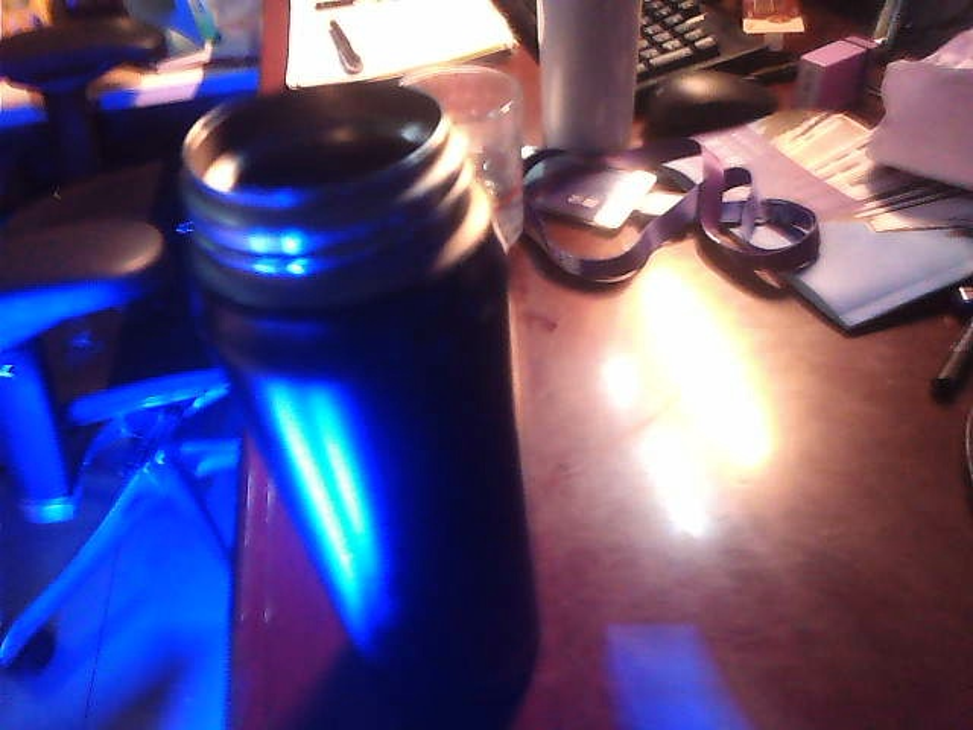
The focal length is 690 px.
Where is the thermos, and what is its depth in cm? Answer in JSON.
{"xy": [367, 394], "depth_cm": 12.8}
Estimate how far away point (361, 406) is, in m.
0.130
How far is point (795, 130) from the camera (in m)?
0.499
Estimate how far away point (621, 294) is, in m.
0.395
